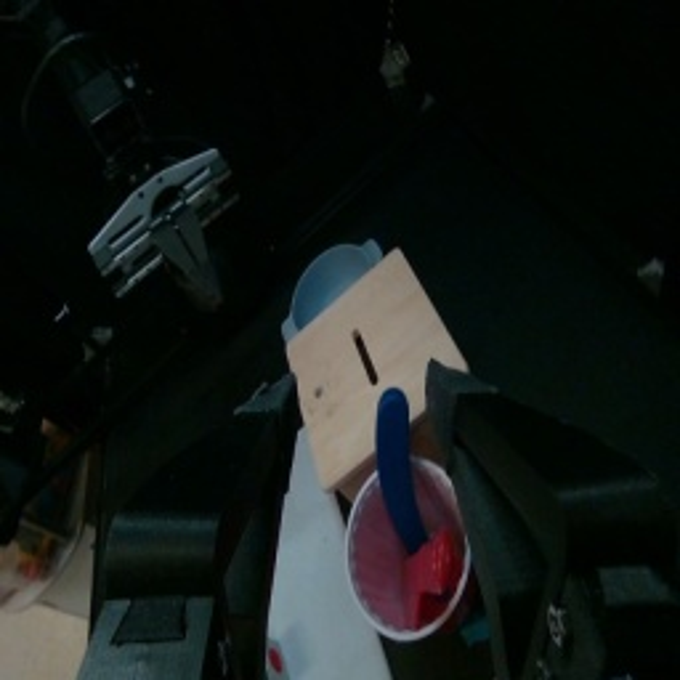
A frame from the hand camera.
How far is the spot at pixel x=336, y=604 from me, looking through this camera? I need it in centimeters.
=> About 40.1 centimeters.
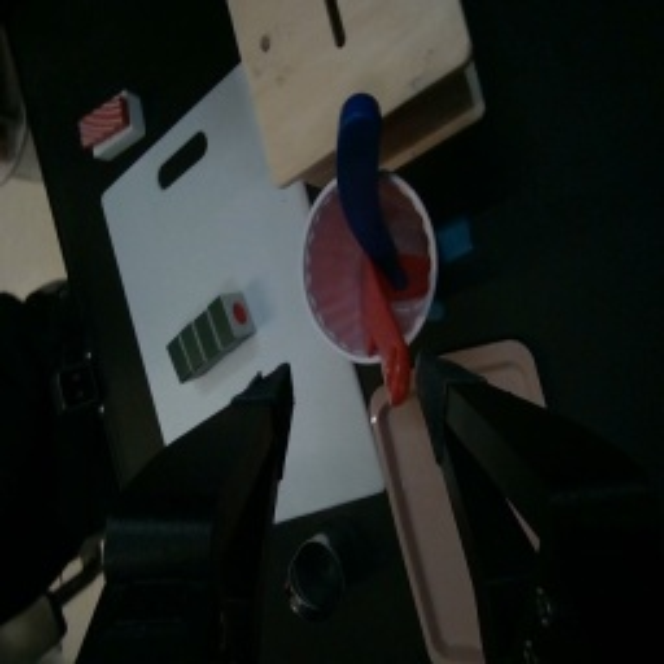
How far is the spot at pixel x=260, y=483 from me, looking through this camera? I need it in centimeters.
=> About 11.8 centimeters.
